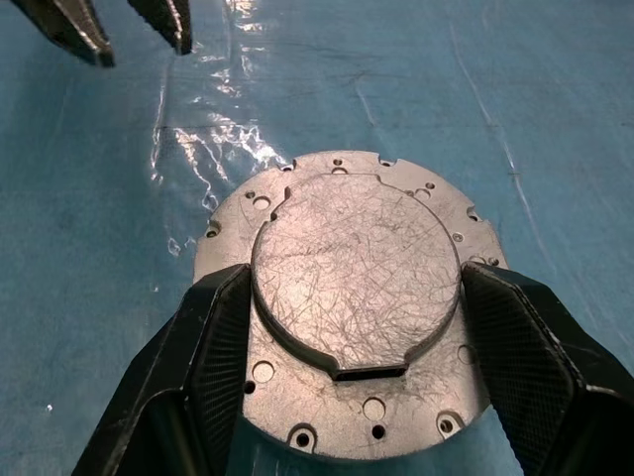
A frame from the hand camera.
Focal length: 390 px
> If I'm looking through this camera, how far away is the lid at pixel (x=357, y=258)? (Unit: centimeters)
10.0 cm.
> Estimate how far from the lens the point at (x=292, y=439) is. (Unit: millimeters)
81 mm.
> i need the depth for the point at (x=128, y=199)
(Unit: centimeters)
15.2 cm.
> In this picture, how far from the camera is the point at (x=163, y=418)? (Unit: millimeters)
59 mm.
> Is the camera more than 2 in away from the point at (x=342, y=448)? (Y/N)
Y.
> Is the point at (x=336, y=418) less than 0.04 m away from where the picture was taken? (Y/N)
N.
